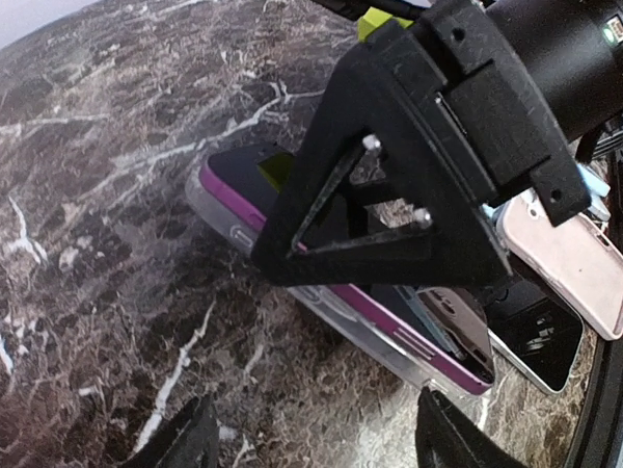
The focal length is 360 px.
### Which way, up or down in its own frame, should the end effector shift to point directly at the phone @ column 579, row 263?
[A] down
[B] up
A

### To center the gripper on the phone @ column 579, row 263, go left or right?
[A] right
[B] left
A

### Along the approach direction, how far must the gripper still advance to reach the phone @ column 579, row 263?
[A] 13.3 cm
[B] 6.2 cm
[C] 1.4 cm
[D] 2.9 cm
A

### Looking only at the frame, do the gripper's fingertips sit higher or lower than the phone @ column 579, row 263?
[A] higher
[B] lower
B

